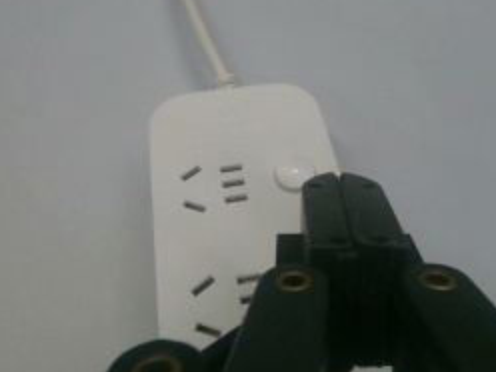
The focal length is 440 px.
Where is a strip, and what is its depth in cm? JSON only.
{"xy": [211, 233], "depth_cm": 14.0}
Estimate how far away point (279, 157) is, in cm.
15.8
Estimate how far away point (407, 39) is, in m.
0.245
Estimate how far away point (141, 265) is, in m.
0.166
